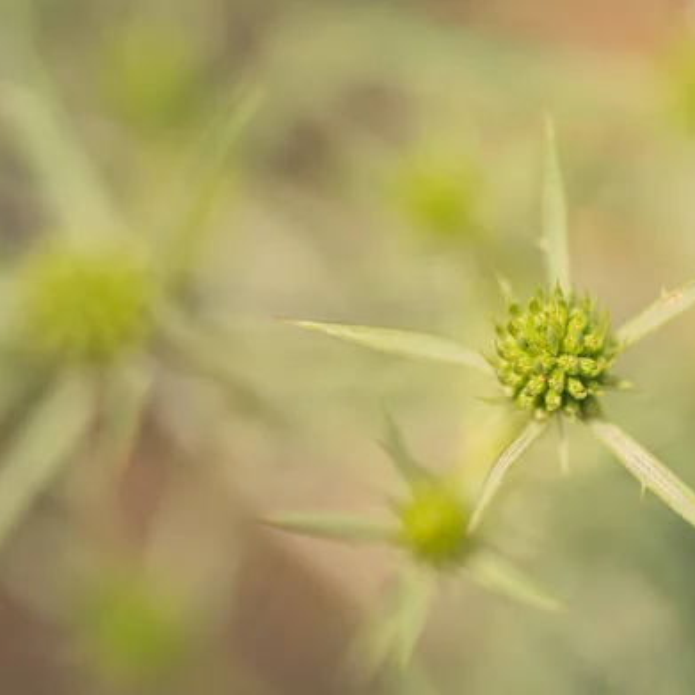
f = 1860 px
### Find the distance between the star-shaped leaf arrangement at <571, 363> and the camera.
5.4 inches

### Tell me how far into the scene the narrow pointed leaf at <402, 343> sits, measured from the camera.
5.2 inches

